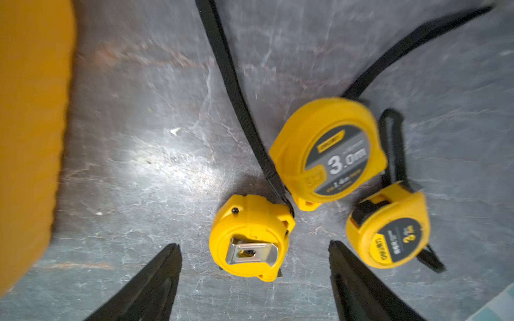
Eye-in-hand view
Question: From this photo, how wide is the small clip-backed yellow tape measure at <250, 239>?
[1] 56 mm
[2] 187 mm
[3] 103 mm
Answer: 1

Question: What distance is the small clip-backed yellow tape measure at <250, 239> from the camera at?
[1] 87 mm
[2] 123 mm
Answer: 2

